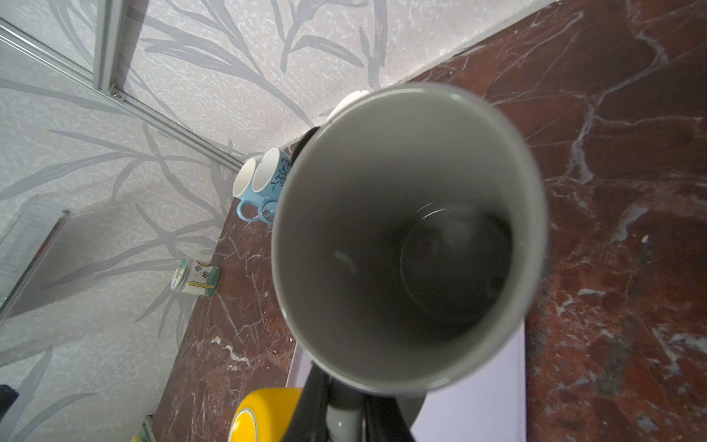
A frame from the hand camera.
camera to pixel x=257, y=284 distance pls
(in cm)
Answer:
52.1 centimetres
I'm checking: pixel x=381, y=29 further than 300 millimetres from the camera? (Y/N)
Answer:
Y
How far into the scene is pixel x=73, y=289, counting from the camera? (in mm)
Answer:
602 millimetres
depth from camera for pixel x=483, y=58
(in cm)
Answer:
33.2 centimetres
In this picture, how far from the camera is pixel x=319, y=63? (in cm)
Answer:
48.1 centimetres
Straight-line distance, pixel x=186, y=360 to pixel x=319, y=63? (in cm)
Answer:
71.8 centimetres
